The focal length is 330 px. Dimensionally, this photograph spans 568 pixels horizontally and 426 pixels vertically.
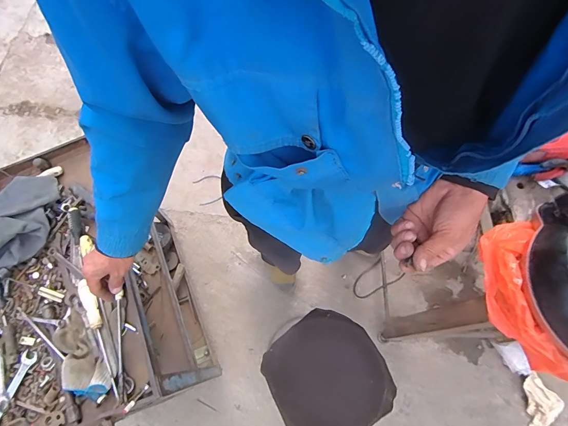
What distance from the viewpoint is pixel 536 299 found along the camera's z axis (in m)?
0.658

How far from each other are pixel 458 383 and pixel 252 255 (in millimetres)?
923

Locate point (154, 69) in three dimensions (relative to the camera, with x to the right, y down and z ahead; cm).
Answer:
(-11.5, -12.6, 28.3)

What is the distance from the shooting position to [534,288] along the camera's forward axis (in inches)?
25.88

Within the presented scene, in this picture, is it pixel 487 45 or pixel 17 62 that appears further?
pixel 17 62

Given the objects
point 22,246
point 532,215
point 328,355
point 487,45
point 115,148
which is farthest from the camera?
point 328,355

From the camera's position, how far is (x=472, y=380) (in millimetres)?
1324

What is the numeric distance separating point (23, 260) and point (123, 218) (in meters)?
0.407

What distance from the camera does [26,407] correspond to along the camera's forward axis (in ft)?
2.037

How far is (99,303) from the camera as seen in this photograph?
2.180 feet

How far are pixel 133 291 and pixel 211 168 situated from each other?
958mm

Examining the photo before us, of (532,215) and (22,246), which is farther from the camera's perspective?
(532,215)

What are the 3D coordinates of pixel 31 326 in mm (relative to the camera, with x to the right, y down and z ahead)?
(-544, 243, 667)

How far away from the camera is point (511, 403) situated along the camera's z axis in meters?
1.315

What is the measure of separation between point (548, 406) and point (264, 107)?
160.0 cm

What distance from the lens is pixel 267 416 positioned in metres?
1.263

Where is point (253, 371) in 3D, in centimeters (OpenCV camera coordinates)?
(-12.3, 62.0, 129.7)

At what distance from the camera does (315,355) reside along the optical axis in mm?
904

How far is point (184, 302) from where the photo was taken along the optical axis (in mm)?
1260

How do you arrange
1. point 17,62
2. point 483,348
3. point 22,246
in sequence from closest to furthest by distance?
point 22,246
point 483,348
point 17,62

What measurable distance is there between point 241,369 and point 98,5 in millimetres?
1308

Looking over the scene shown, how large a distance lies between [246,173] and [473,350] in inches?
52.10

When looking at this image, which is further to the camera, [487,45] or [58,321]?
[58,321]
